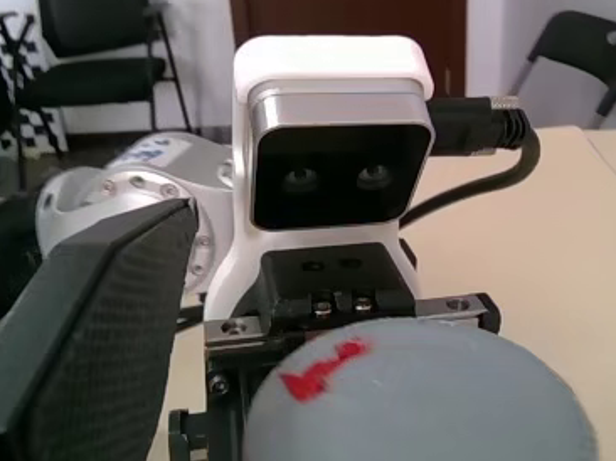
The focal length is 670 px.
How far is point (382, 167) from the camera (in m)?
0.165
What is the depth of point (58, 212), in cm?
24.3
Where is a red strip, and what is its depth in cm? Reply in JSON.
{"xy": [310, 384], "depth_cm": 8.8}
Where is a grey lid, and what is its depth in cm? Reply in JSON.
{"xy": [430, 446], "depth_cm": 7.9}
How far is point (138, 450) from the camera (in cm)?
7.6
